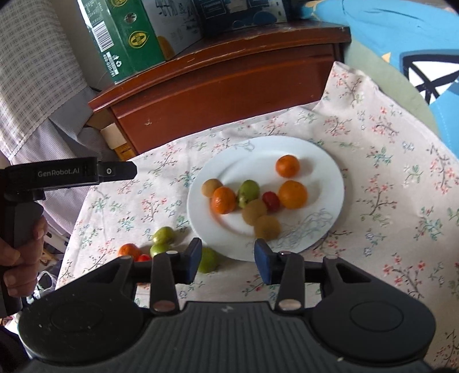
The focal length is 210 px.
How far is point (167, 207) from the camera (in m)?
0.312
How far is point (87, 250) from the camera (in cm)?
30.3
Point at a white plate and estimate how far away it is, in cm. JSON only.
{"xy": [252, 158], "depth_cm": 32.1}
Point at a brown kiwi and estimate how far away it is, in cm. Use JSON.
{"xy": [212, 184], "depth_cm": 27.7}
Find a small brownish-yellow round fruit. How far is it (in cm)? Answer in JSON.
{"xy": [255, 209], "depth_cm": 23.4}
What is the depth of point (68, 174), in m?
0.122
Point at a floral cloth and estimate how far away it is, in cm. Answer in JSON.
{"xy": [396, 227], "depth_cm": 18.3}
